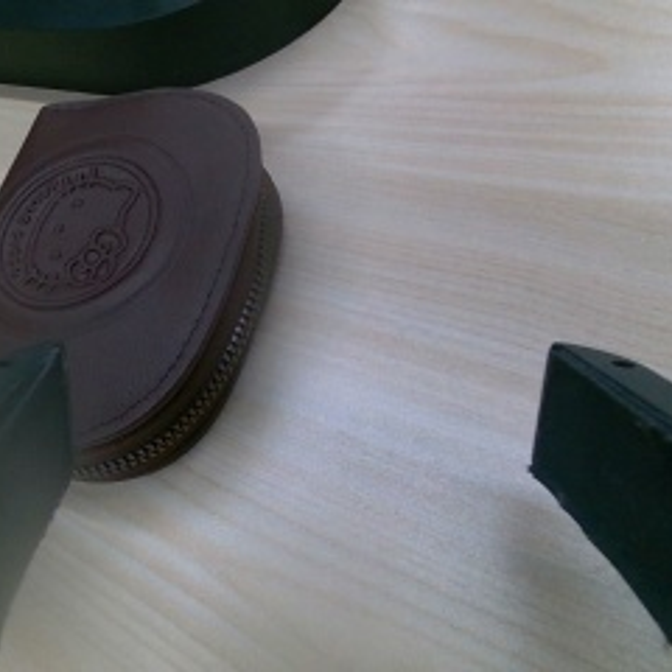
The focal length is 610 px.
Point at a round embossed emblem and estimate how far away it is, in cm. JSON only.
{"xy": [77, 219], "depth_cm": 16.4}
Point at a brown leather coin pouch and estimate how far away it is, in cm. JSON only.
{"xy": [119, 264], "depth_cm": 15.3}
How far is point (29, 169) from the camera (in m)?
0.179
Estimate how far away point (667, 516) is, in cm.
7.1
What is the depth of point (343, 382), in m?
0.151
